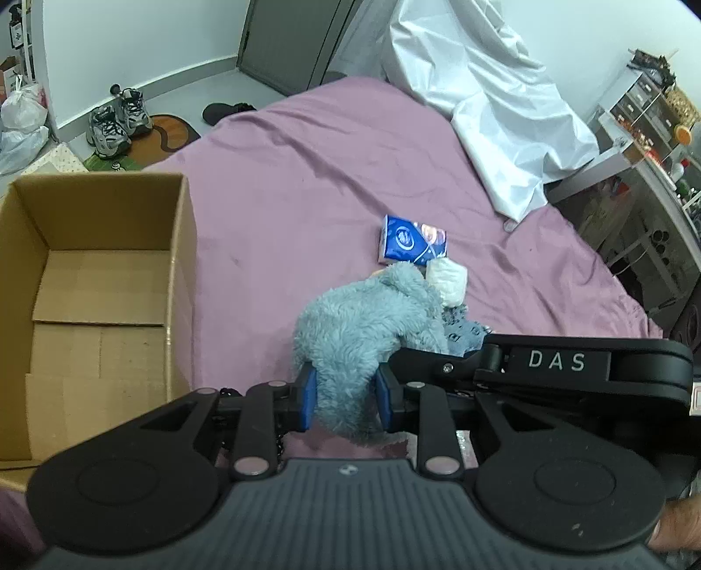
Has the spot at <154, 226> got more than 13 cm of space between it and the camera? yes
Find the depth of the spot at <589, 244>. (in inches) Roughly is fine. Roughly 30 in.
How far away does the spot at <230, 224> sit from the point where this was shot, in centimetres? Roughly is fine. About 29 cm from the camera.
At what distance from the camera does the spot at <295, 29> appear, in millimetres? Roughly 990 mm from the viewpoint.
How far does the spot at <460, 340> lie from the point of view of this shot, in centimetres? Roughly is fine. Estimated at 28 cm.
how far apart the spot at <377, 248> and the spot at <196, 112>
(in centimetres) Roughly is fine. I get 110 cm.
